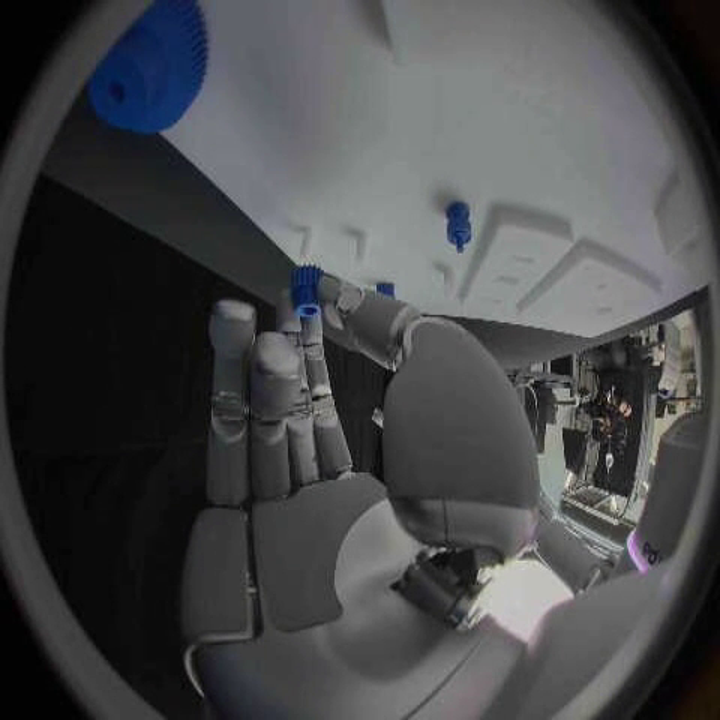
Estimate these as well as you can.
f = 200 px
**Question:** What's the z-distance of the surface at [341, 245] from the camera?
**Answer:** Close to 15.3 cm.

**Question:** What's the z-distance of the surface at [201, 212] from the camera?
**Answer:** Close to 12.4 cm.

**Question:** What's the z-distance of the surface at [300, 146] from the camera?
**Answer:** Close to 7.5 cm.

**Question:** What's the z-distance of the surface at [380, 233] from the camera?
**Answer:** Close to 13.3 cm.

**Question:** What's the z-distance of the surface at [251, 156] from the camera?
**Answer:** Close to 7.9 cm.

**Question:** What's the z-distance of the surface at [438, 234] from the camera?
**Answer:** Close to 12.1 cm.

